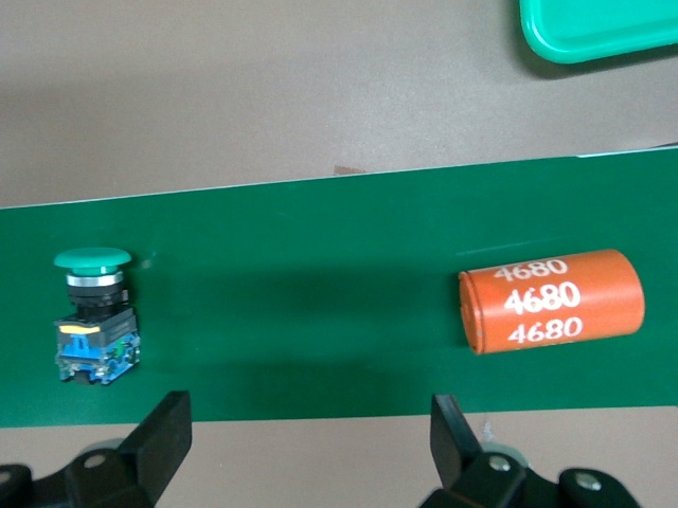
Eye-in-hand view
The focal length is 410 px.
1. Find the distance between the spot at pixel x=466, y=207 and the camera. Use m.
0.234 m
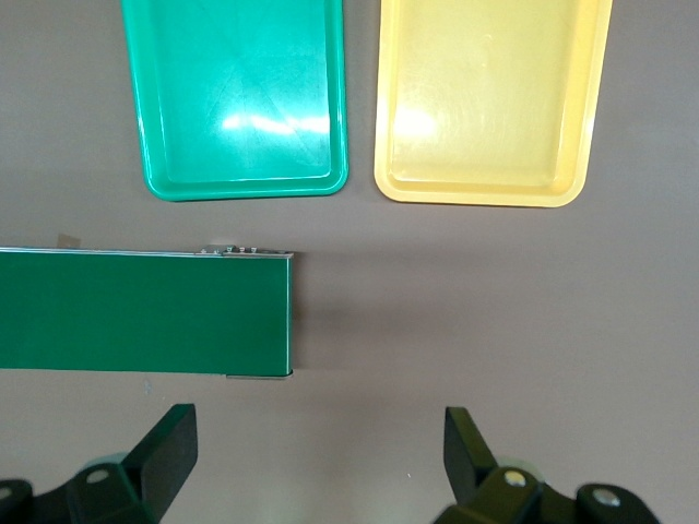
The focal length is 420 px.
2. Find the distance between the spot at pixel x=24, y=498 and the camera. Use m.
0.102 m
